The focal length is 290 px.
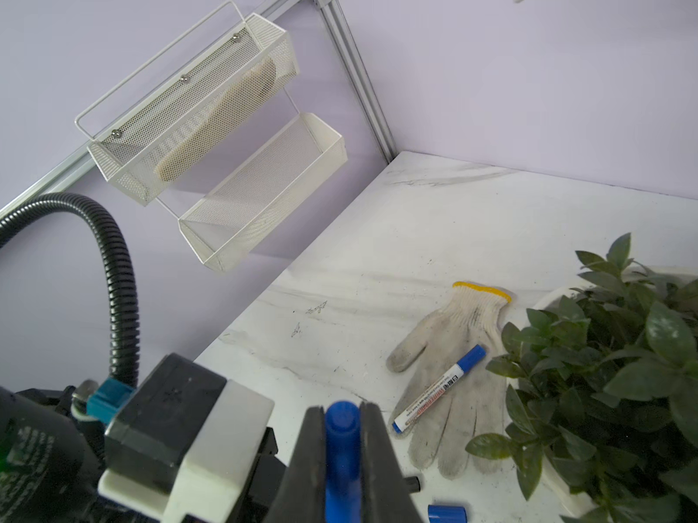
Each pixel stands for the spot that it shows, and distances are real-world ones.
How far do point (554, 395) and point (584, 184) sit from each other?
0.381 m

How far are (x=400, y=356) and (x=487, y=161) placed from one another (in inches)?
15.17

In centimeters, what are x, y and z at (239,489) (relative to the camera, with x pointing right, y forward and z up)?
(-3.4, 9.2, -6.6)

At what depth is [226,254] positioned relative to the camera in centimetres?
50.5

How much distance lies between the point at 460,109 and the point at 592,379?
0.482 meters

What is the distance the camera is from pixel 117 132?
467 millimetres

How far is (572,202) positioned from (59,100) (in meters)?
0.776

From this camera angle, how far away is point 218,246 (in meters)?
0.591

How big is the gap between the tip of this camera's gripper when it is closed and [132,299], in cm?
9.7

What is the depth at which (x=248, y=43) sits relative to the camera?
0.509 meters

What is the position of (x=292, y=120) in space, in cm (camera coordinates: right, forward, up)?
(-11.9, 60.3, 27.5)

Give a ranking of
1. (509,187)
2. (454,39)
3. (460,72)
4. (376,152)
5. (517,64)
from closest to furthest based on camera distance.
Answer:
1. (517,64)
2. (454,39)
3. (460,72)
4. (509,187)
5. (376,152)

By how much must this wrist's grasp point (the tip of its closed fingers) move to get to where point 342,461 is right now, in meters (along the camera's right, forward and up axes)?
(0.002, -0.014, -0.003)

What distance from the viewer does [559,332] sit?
6.85 inches

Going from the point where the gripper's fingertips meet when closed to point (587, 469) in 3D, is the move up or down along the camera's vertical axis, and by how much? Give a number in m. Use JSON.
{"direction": "down", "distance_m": 0.049}

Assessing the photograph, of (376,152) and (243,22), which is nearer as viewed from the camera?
(243,22)

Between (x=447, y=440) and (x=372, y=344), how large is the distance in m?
0.158

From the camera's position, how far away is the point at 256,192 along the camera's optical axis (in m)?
0.600

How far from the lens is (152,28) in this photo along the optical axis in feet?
1.486

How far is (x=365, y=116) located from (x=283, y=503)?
0.754m

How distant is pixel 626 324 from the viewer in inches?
6.40

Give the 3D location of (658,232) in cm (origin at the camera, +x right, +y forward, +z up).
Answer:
(35.9, 35.3, 3.2)

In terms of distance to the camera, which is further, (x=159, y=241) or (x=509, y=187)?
(x=159, y=241)

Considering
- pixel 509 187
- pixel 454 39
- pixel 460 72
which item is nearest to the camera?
pixel 454 39

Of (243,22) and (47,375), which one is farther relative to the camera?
(47,375)

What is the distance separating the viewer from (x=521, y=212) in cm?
46.3

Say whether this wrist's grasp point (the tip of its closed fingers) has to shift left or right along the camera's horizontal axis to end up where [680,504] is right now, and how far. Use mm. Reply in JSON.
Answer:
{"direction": "right", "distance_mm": 141}
